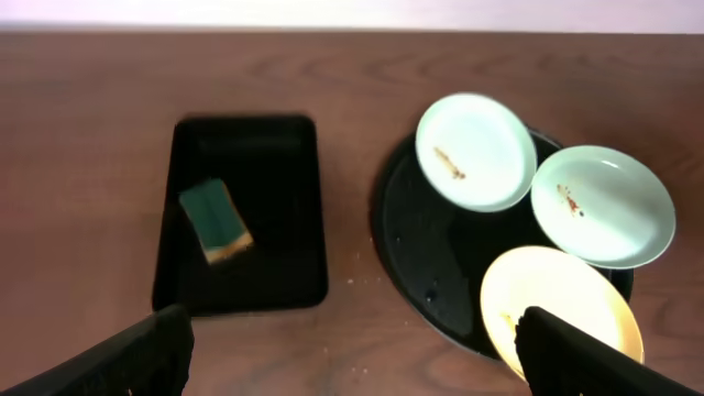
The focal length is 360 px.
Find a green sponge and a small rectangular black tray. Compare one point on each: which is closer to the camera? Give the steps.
Green sponge: pixel (206, 201), depth ≈ 43.8 cm
Small rectangular black tray: pixel (255, 152), depth ≈ 51.2 cm
Depths: 43.8 < 51.2
Closer to the camera: green sponge
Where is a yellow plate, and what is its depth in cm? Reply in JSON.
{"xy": [539, 276], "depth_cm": 46.4}
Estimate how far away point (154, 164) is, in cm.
48.8
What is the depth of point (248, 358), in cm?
39.4
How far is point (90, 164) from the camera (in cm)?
47.7
